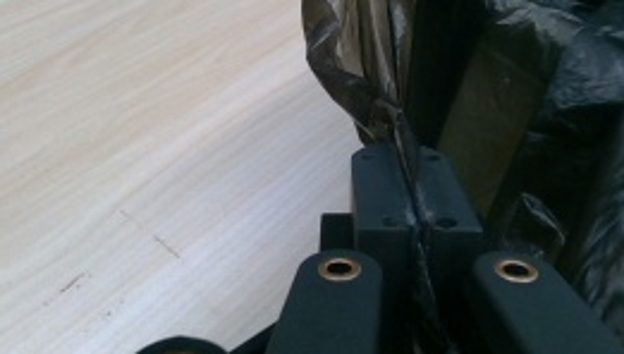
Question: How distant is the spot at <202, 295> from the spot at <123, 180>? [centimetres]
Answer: ~8.8 centimetres

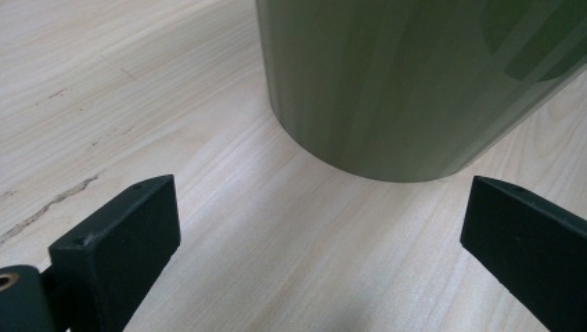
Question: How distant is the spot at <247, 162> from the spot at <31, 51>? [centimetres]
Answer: ~19.9 centimetres

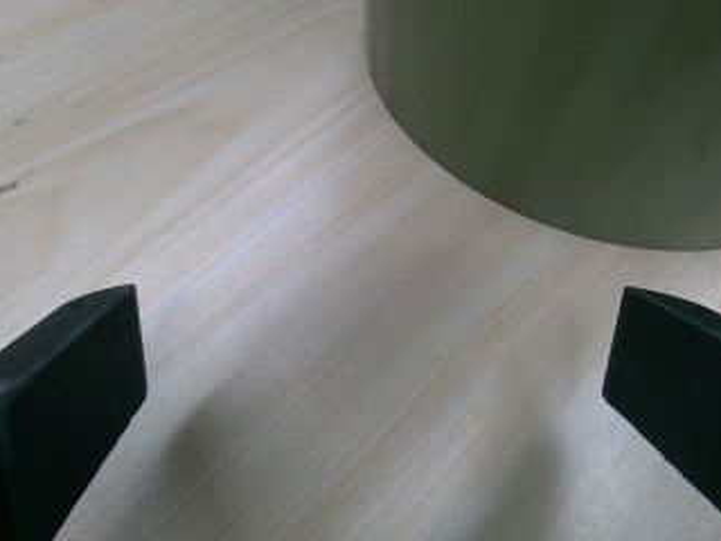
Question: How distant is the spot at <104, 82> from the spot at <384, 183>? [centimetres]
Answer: ~9.8 centimetres

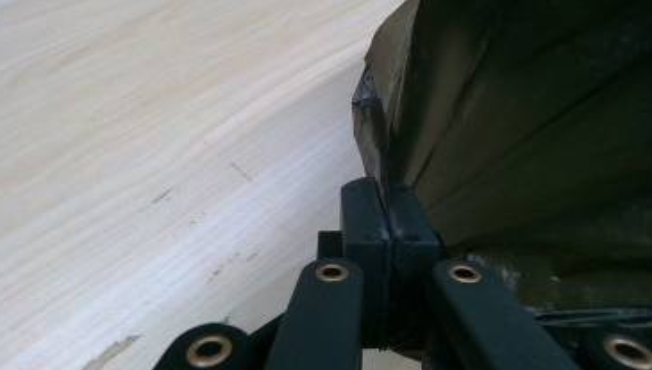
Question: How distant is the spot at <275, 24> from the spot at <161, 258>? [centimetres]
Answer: ~21.7 centimetres

